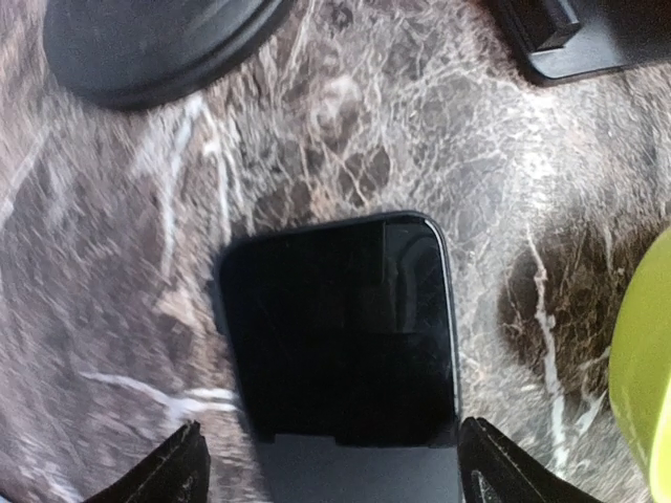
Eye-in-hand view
### Could you tell me how far apart the point at x=609, y=78 and the point at x=601, y=55 really are? I need it in mm. Tell me briefly.
13 millimetres or so.

### Is the point at x=158, y=340 farther from the camera than the point at x=483, y=454, or is it the other way around? Answer in a sentence.
The farther one is the point at x=158, y=340.

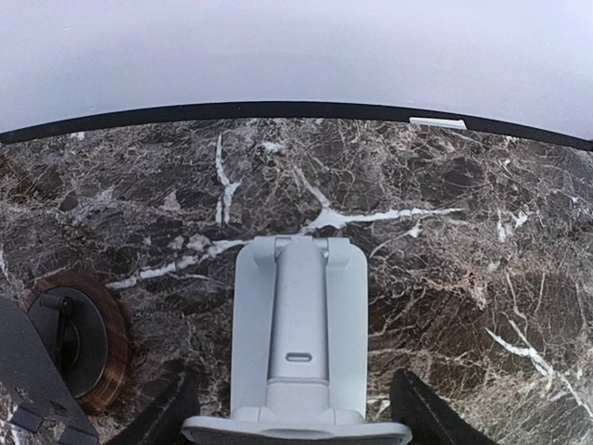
### Could you tell me how far apart the point at x=369, y=228 and the point at x=543, y=303 really are? I need it in mm. Tell me briefly.
155 millimetres or so.

### Is the point at x=304, y=113 farther from the camera than the point at x=369, y=228, or is it the other way around? Answer in a sentence.
The farther one is the point at x=304, y=113.

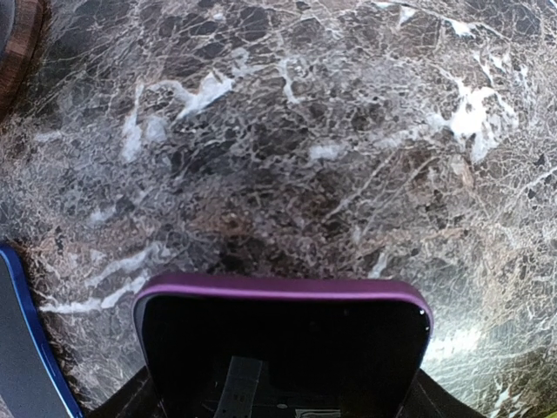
### Could you tell me how far apart the point at x=426, y=13 and the point at x=301, y=336 really are? I need it in mm. Tell me briefly.
114 millimetres or so.

